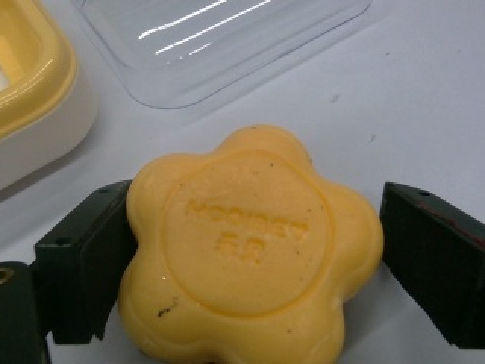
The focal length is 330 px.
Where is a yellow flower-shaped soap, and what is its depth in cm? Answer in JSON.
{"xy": [258, 235], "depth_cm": 7.1}
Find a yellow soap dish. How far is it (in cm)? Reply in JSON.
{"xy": [2, 102], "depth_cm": 9.0}
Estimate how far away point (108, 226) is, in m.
0.071
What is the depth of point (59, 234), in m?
0.064
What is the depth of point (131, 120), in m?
0.130
